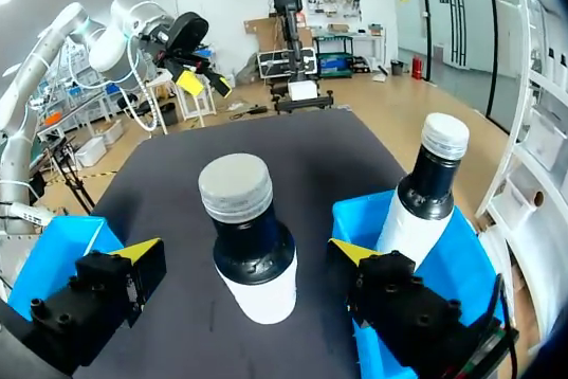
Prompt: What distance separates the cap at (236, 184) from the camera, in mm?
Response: I'd say 114 mm.

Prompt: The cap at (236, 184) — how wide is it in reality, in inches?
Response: About 1.5 in, judging by the image.

